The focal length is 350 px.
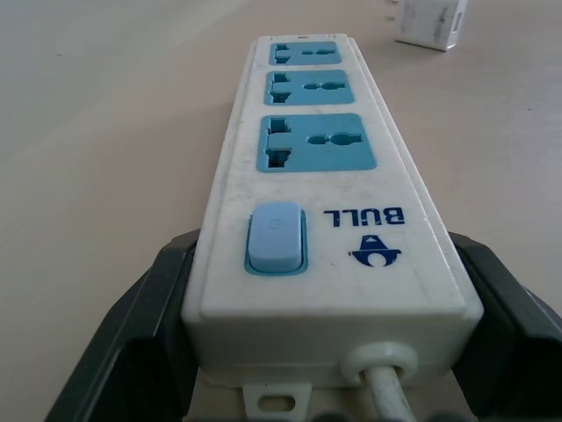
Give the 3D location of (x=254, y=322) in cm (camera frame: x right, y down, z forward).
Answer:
(-0.5, 2.0, 6.3)

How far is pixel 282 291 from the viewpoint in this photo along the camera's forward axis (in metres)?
0.065

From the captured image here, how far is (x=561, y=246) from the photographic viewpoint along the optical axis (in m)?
0.115

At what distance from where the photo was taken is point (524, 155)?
0.157 m

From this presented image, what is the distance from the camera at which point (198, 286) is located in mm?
67

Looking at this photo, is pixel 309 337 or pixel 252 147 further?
pixel 252 147

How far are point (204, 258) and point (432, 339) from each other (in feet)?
0.157

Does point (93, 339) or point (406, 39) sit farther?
point (406, 39)

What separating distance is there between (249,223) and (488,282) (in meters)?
0.049

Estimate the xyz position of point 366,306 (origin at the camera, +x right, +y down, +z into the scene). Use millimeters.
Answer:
(15, 17, 63)

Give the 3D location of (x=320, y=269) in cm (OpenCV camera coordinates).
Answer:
(0.8, 1.1, 6.8)

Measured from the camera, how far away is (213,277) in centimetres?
6.8

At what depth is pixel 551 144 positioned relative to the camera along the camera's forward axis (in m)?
0.162

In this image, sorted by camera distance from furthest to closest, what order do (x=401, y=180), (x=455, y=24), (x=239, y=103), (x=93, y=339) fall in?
(x=455, y=24) → (x=239, y=103) → (x=401, y=180) → (x=93, y=339)

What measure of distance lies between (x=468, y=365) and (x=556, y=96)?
7.98 inches

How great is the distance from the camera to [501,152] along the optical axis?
0.523ft

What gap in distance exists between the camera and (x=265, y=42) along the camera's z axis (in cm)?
18.3

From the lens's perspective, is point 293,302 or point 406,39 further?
point 406,39

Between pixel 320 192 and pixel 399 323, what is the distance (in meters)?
0.036

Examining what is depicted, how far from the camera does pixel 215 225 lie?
0.079m

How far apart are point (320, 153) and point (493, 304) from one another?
57mm

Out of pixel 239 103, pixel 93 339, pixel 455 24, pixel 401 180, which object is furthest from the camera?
pixel 455 24

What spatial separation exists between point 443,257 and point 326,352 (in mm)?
31
